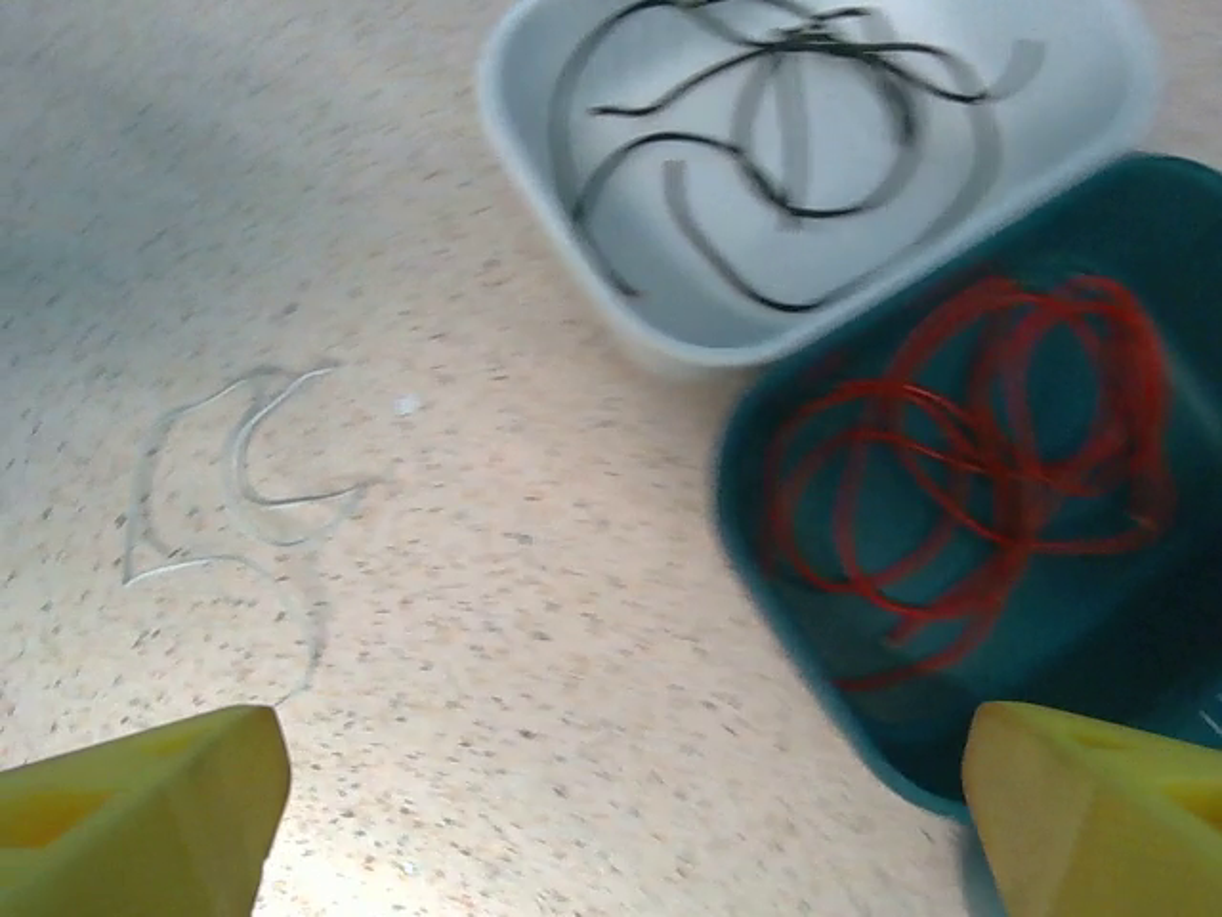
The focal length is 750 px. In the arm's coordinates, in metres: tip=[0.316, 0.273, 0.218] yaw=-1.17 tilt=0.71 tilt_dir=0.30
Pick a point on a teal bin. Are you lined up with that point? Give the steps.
Teal bin: at (1104, 639)
Going straight down, the gripper lands at: (578, 683)
Error right in the picture ≈ 0.207 m
Error up in the picture ≈ 0.014 m
Picture right, in the arm's axes = (cos(yaw), sin(yaw)) = (cos(-1.17), sin(-1.17)) = (0.390, -0.921)
Picture up, in the arm's axes = (-sin(yaw), cos(yaw)) = (0.921, 0.390)
Move = error right × picture right + error up × picture up = 0.207 × (0.390, -0.921) + 0.014 × (0.921, 0.390) = (0.094, -0.185) m
New position = tip + move = (0.316, 0.273) + (0.094, -0.185) = (0.410, 0.088) m
Distance to move = √(0.094² + (-0.185)²) = 0.208 m
Lined up (within 0.02 m)? 0.208 ≥ 0.02, so no
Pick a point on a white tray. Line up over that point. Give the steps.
White tray: at (1083, 109)
Going straight down, the gripper lands at: (578, 683)
Error right in the picture ≈ 0.203 m
Error up in the picture ≈ 0.223 m
Picture right, in the arm's axes = (cos(yaw), sin(yaw)) = (cos(-1.17), sin(-1.17)) = (0.390, -0.921)
Picture up, in the arm's axes = (-sin(yaw), cos(yaw)) = (0.921, 0.390)
Move = error right × picture right + error up × picture up = 0.203 × (0.390, -0.921) + 0.223 × (0.921, 0.390) = (0.285, -0.100) m
New position = tip + move = (0.316, 0.273) + (0.285, -0.100) = (0.601, 0.173) m
Distance to move = √(0.285² + (-0.100)²) = 0.302 m
Lined up already (within 0.02 m)? 0.302 ≥ 0.02, so no
